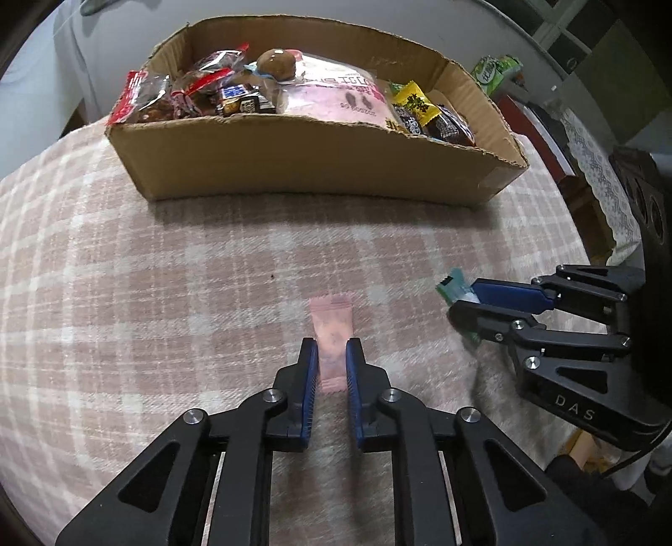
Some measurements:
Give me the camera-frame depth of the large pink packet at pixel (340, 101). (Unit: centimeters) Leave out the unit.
13.4
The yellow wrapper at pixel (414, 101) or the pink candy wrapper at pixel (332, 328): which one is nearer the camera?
pink candy wrapper
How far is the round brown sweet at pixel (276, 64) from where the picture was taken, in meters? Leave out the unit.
0.116
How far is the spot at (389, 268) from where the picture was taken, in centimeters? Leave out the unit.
15.1
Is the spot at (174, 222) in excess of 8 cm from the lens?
yes
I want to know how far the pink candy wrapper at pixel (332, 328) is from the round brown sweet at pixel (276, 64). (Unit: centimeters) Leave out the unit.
16.2
